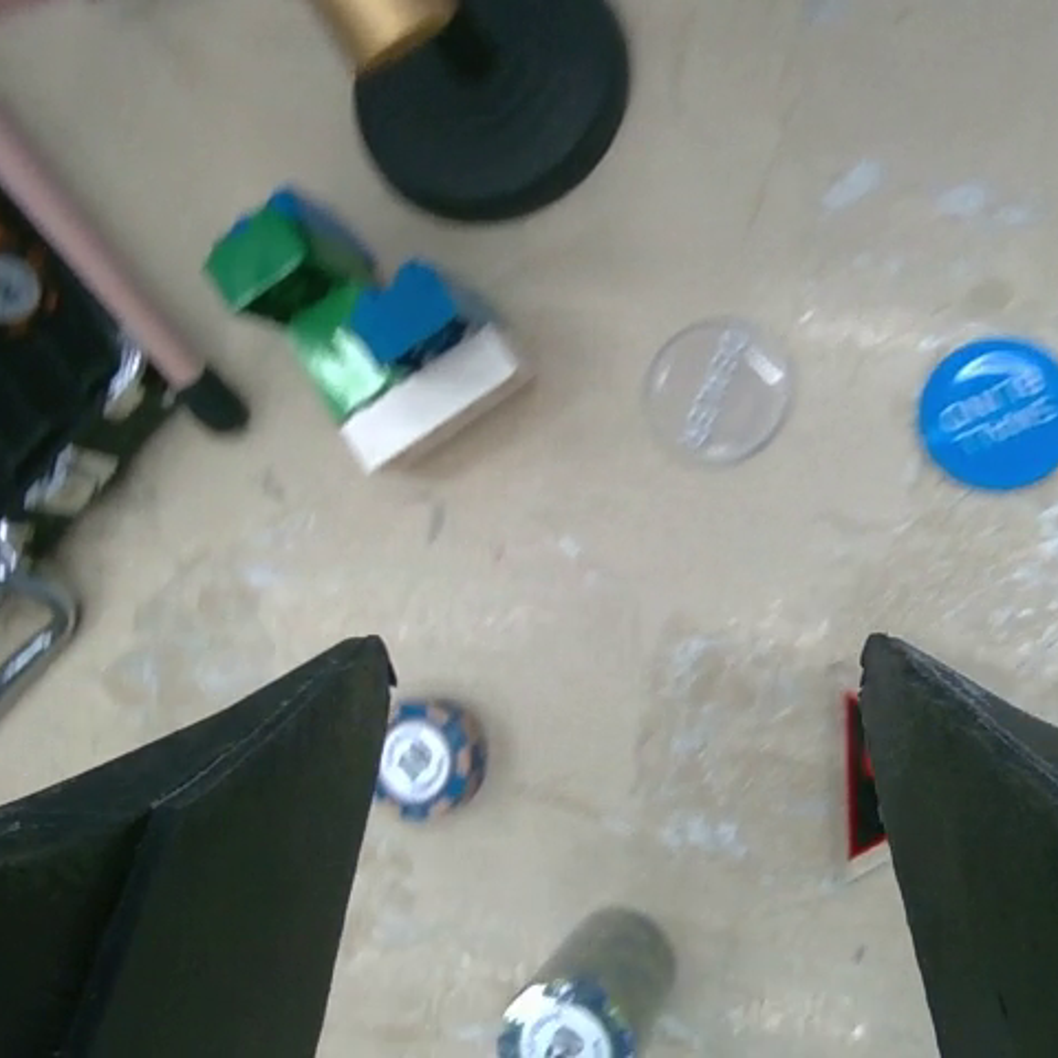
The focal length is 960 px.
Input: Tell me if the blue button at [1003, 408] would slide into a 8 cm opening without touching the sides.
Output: Yes.
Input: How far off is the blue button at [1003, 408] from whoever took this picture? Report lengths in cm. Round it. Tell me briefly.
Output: The distance from the camera to the blue button at [1003, 408] is 31 cm.
